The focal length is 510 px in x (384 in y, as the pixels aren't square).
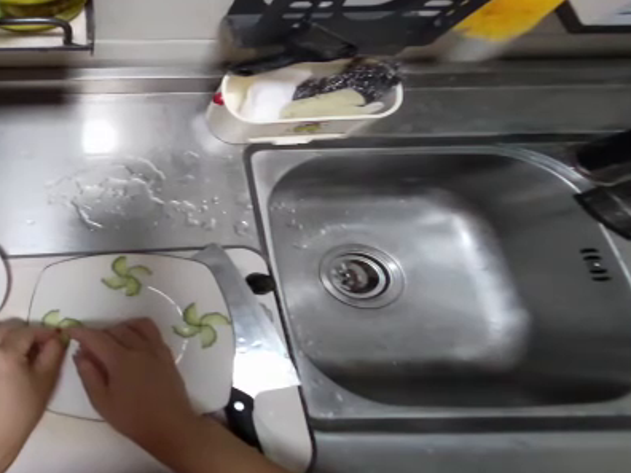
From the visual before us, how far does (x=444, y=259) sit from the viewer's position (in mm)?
867

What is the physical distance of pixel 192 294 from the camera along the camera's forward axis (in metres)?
0.502

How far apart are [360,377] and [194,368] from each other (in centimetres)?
32.2

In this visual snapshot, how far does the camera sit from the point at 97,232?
0.500m

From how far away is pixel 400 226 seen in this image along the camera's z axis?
33.74 inches

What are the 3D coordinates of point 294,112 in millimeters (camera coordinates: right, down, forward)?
(-14, -169, 555)

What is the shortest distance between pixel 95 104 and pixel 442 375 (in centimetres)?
61.2

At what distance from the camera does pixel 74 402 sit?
44.6 cm

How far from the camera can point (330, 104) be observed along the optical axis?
1.760ft

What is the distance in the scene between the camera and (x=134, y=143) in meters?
0.536

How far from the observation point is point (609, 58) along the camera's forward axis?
0.756 m

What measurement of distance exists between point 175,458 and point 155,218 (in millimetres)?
263

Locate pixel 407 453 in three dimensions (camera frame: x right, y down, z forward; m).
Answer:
(0.060, 0.240, 0.573)

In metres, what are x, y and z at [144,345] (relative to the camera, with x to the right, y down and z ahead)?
(-0.131, 0.120, 0.424)

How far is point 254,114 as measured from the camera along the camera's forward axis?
54.1 centimetres
